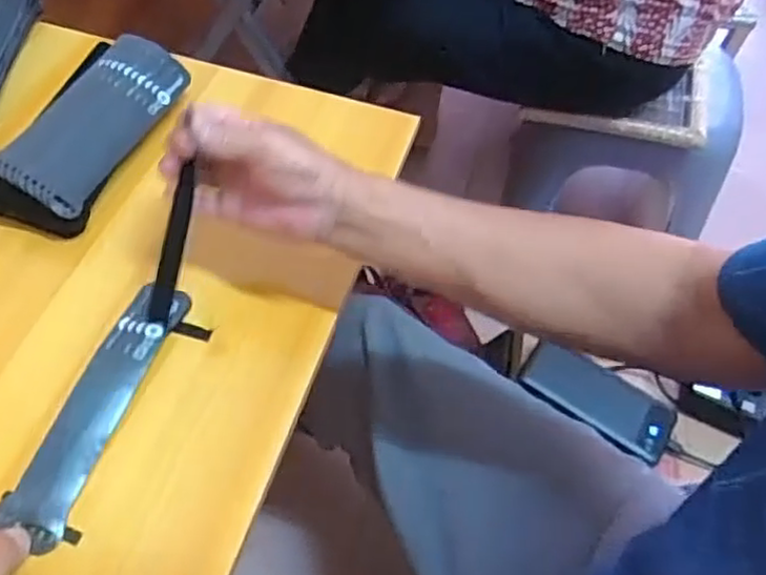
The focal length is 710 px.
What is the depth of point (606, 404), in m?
0.747
